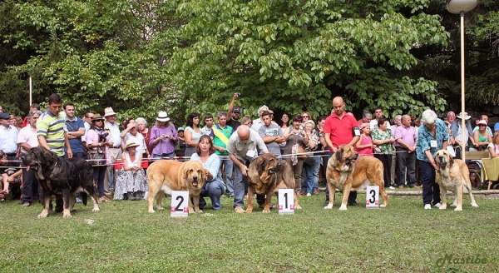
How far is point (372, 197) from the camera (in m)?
9.27
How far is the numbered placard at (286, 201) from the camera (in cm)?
832.8
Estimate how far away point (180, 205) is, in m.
8.16
